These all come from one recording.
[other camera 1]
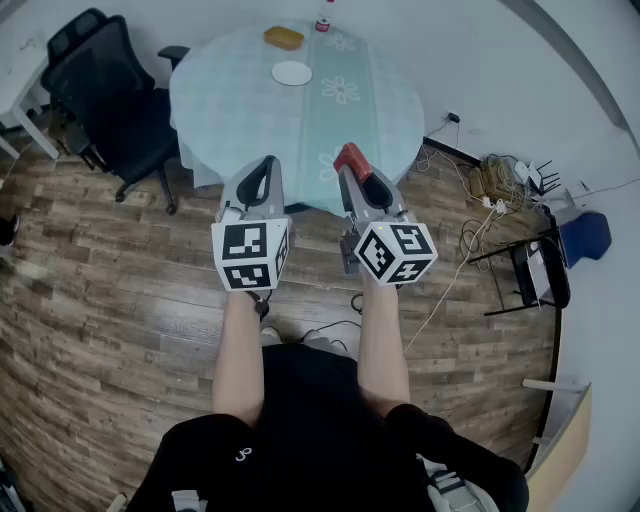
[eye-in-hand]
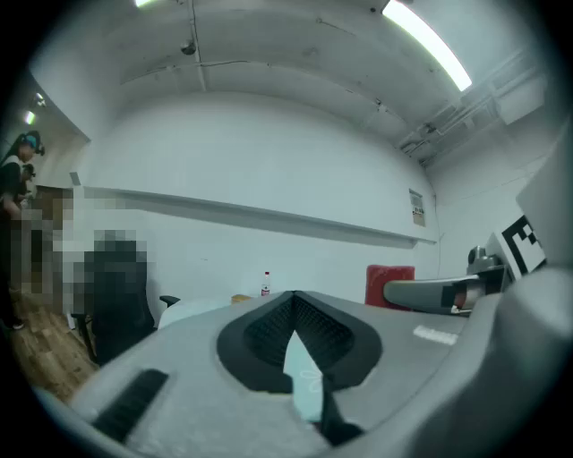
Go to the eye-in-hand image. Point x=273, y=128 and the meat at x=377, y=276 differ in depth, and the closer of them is the meat at x=377, y=276.
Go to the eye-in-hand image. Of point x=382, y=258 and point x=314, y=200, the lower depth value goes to point x=314, y=200.
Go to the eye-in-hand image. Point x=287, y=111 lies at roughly 1.4 m from the camera.
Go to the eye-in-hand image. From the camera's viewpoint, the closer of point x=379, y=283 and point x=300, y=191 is point x=379, y=283.
